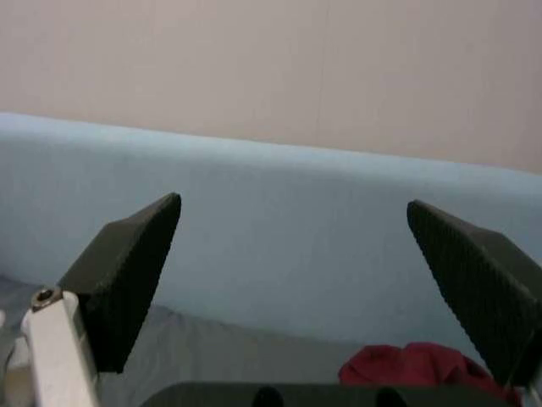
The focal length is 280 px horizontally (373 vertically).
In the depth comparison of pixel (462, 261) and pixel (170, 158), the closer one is pixel (462, 261).
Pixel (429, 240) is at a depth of 11 centimeters.
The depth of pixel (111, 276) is 7 centimeters.
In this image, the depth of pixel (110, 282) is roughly 7 centimeters.
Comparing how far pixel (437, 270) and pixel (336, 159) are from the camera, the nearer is pixel (437, 270).
